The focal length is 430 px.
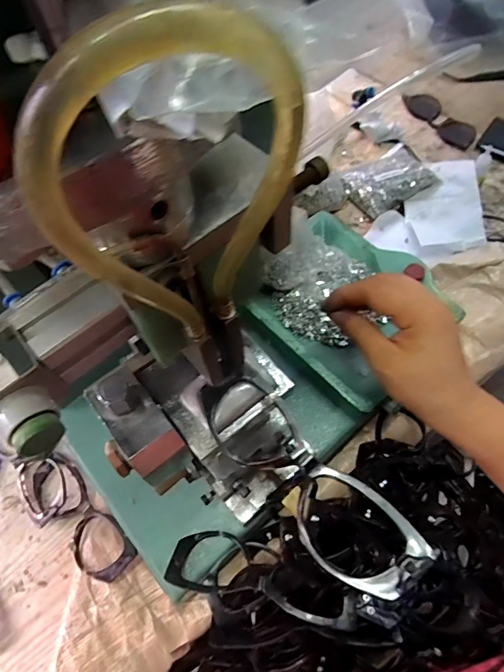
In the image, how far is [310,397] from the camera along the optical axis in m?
0.420

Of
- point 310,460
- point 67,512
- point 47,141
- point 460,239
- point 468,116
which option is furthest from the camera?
point 468,116

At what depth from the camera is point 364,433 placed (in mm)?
445

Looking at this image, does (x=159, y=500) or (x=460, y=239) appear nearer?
(x=159, y=500)

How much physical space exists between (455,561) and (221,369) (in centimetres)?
25.8

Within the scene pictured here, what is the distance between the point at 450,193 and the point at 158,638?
2.344 feet

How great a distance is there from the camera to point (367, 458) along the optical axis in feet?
1.377

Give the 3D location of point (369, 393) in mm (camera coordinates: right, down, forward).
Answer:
(108, 52, 390)

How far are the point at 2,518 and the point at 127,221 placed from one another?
0.414 meters

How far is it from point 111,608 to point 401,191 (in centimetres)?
65.6

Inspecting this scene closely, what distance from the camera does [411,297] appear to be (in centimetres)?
33.0

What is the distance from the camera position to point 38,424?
0.169 metres

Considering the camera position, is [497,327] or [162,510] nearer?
[162,510]

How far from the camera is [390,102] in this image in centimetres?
85.1

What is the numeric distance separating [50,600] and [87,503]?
0.087 meters

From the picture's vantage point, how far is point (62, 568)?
1.312 feet

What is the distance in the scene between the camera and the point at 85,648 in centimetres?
34.8

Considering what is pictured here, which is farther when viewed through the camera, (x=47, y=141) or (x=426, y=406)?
(x=426, y=406)

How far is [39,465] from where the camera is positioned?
445mm

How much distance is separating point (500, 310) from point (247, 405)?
0.437 metres

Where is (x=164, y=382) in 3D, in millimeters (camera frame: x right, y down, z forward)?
(-57, 30, 275)

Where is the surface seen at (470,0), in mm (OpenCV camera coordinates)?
(509, -783, 995)

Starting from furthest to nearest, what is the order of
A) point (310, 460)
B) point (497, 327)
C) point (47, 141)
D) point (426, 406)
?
1. point (497, 327)
2. point (426, 406)
3. point (310, 460)
4. point (47, 141)
